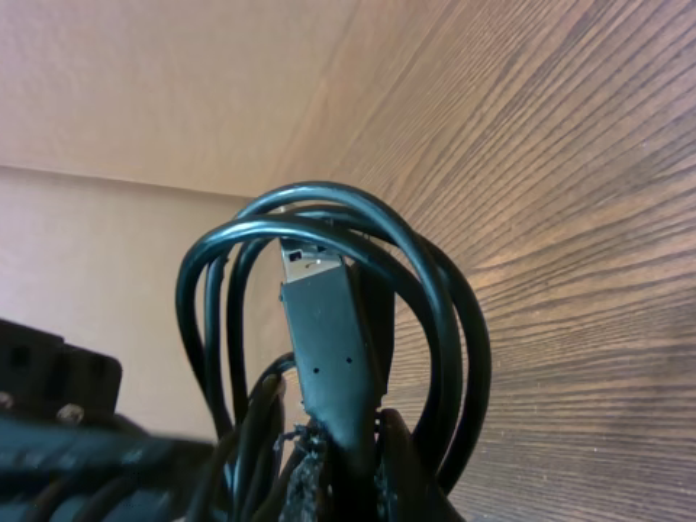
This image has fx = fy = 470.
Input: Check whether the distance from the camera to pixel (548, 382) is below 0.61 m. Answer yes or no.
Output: Yes
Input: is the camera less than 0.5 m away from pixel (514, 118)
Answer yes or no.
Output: Yes
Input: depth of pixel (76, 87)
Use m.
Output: 0.683 m
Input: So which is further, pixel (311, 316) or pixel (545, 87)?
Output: Pixel (545, 87)
